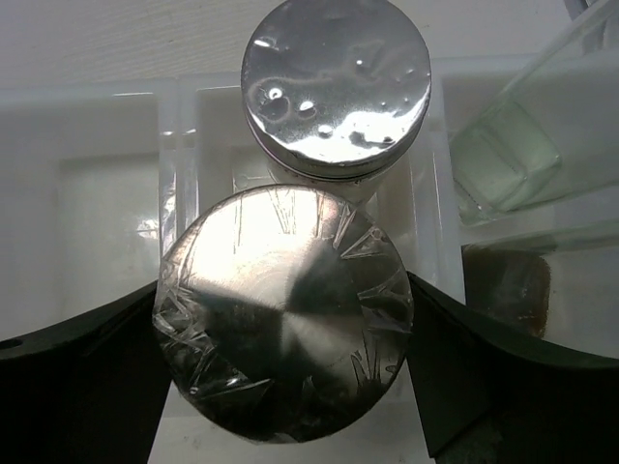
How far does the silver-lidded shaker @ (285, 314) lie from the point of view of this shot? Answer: It's roughly 9.4 centimeters from the lens.
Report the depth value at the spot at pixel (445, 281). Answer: 17.7 centimeters from the camera.
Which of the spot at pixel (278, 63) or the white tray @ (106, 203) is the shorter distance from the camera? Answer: The spot at pixel (278, 63) is closer to the camera.
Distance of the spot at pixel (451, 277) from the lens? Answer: The spot at pixel (451, 277) sits about 17.7 centimeters away.
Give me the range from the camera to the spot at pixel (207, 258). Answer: Somewhere near 9.6 centimeters.
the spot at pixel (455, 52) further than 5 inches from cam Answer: yes
